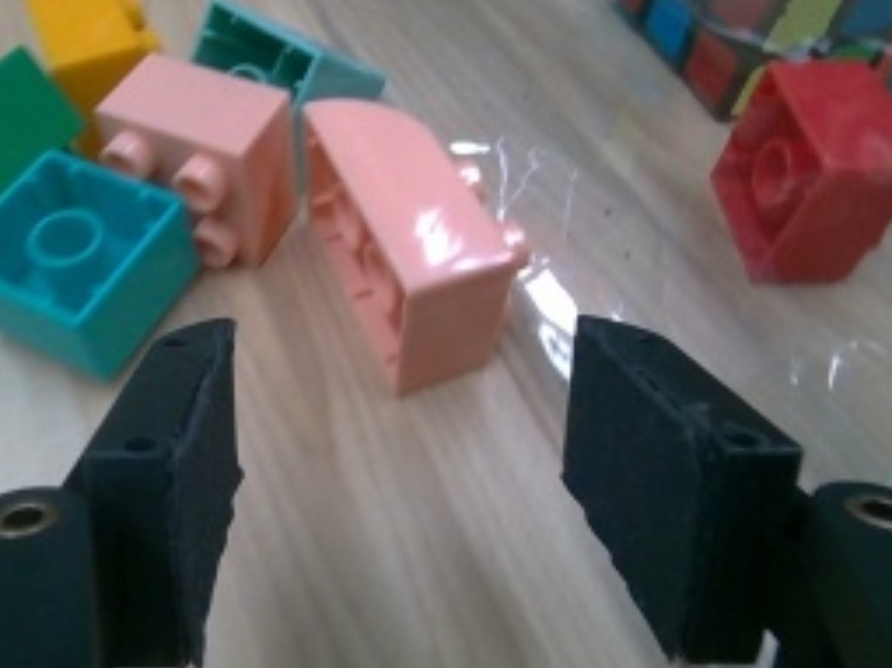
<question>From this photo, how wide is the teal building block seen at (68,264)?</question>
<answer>about 3.5 cm</answer>
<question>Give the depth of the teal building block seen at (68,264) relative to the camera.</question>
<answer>about 13.3 cm</answer>
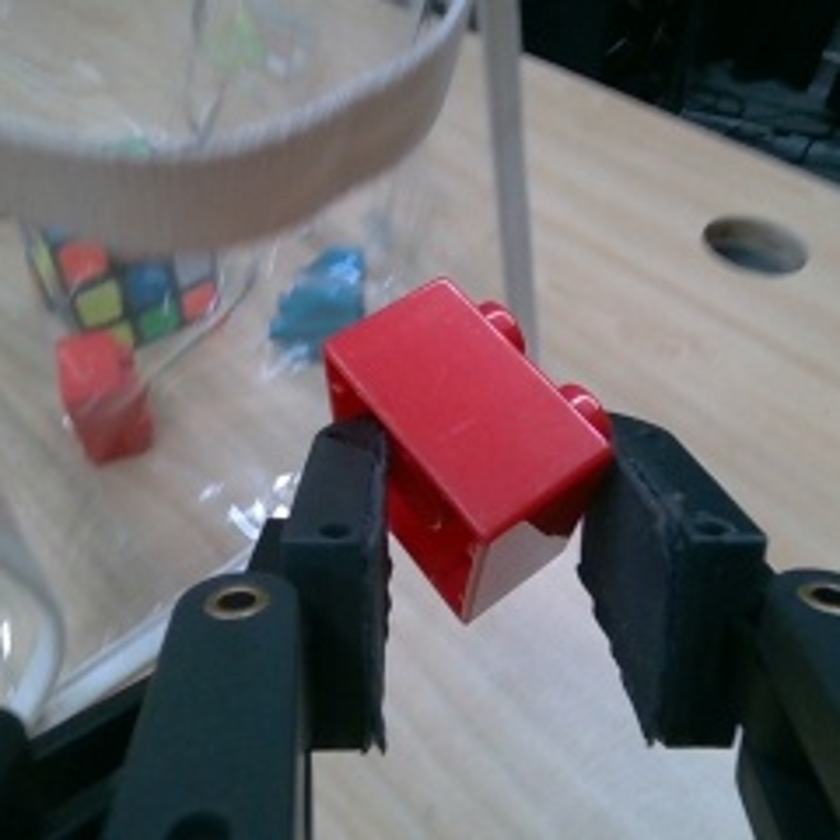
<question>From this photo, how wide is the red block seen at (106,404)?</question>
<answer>about 2.4 cm</answer>
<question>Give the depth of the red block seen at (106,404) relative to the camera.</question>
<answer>about 24.4 cm</answer>
